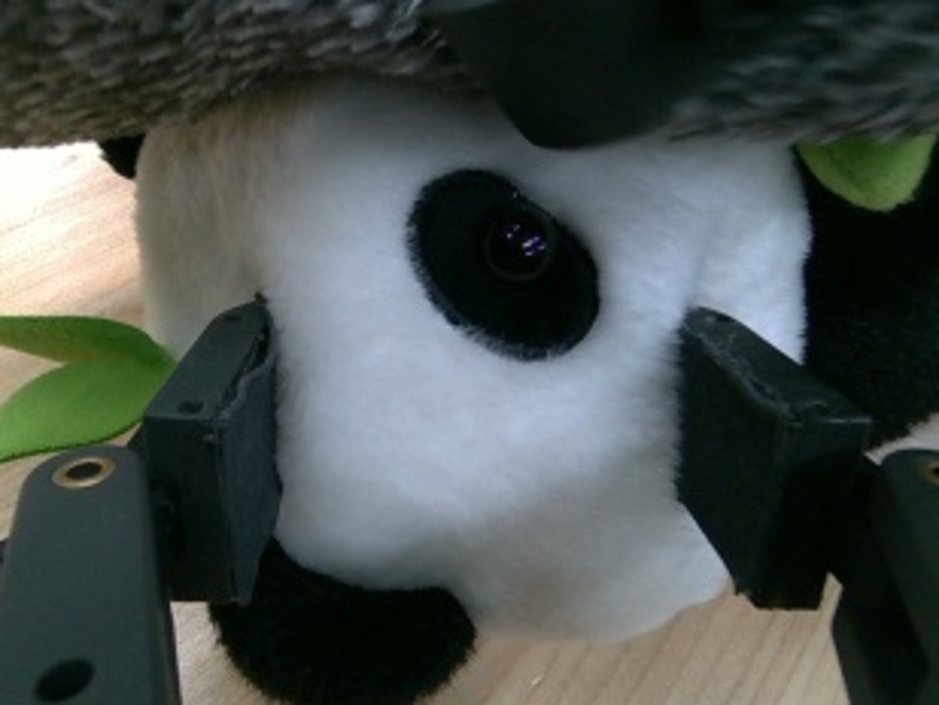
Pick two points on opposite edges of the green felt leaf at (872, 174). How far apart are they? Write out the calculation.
Actual size ≈ 1.4 cm
Edge pixels: (817, 179), (923, 171)
Size in the image = sqrt((923 - 817)^2 + (179 - 171)^2) = 106 px
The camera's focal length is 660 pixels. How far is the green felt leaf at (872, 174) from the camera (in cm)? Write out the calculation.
Depth = focal length * actual size / size in the image = 660 * 1.4 / 106 = 8.7 cm
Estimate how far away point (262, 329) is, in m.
0.08
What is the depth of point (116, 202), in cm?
19.0
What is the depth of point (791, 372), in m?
0.07
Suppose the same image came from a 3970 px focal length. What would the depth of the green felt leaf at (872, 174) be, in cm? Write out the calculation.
Depth = focal length * actual size / size in the image = 3970 * 1.4 / 106 = 52.4 cm
